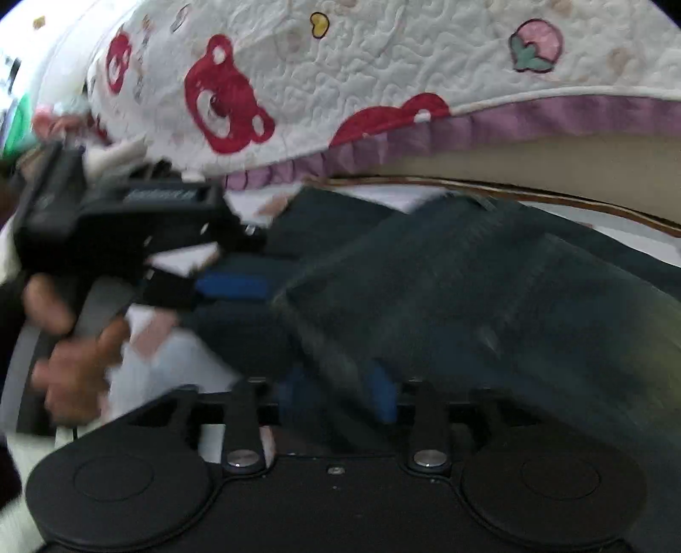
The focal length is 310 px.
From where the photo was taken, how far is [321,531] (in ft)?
0.127

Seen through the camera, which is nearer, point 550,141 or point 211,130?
point 550,141

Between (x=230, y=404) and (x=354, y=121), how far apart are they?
43.5 cm

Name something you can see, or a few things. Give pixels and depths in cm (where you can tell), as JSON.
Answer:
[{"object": "quilt", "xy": [383, 64], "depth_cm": 33.2}, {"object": "jeans", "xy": [467, 306]}]

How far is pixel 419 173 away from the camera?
1.393ft

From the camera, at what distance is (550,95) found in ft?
0.793

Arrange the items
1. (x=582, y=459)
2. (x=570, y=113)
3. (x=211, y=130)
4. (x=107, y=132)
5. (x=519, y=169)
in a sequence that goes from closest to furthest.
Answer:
(x=582, y=459) < (x=570, y=113) < (x=519, y=169) < (x=211, y=130) < (x=107, y=132)

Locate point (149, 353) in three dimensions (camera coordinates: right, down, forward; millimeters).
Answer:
(-202, 67, 296)

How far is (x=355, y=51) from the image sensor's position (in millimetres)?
334

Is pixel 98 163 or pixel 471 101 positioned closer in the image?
pixel 471 101

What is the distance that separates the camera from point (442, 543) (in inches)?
1.37

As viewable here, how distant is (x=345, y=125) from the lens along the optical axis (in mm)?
422

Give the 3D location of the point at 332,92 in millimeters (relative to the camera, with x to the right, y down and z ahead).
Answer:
(-4, -292, 397)

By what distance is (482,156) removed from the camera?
0.356m

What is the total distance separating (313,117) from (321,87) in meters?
0.053

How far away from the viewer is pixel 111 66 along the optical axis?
0.570 metres

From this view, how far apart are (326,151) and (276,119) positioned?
112 millimetres

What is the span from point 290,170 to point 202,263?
231mm
